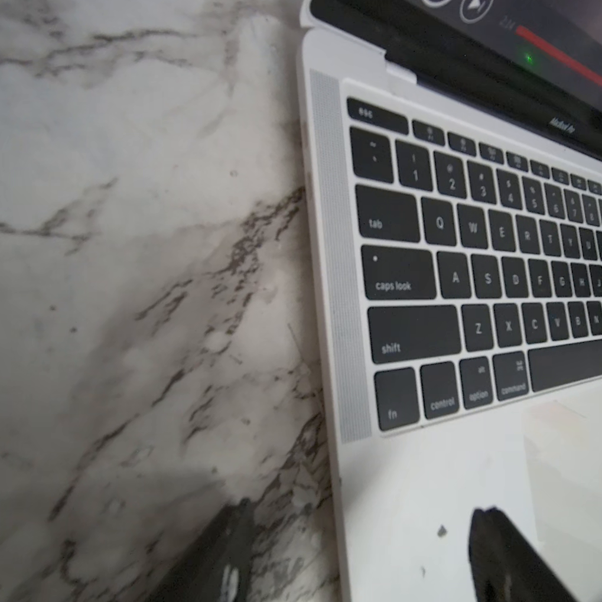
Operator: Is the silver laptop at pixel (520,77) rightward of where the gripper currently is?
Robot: Yep.
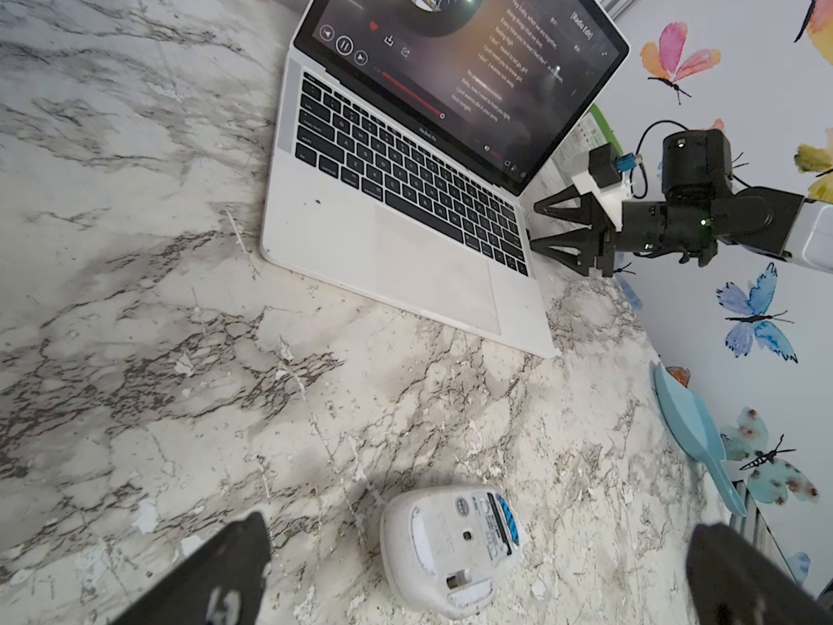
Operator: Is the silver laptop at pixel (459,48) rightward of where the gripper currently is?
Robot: Nope.
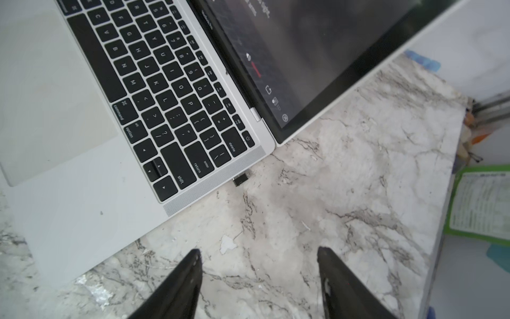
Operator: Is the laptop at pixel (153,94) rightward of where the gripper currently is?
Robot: Nope.
